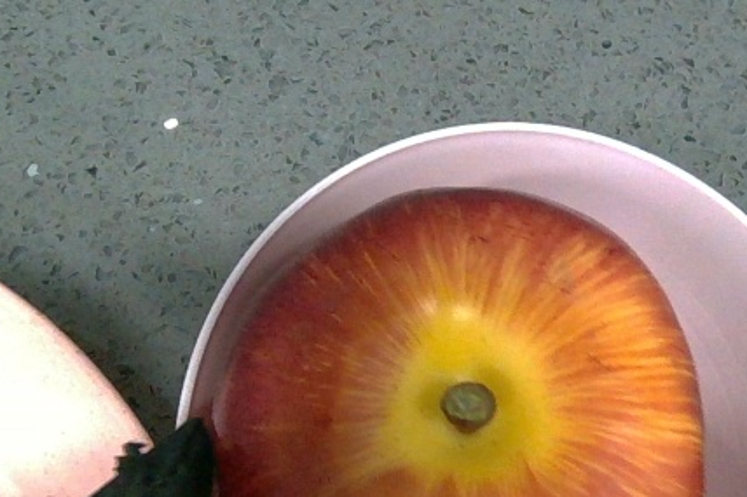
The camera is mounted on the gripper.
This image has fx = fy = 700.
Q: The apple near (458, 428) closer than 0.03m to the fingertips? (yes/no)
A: yes
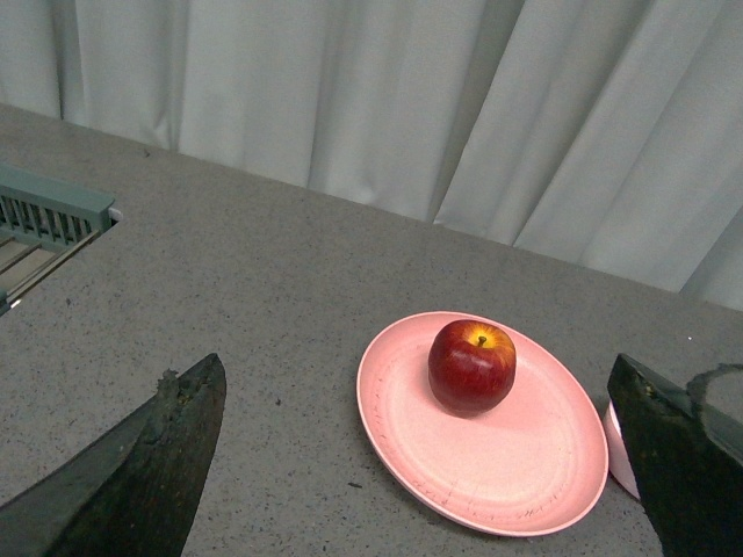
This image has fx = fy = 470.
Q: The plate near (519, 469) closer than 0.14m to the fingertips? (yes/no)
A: no
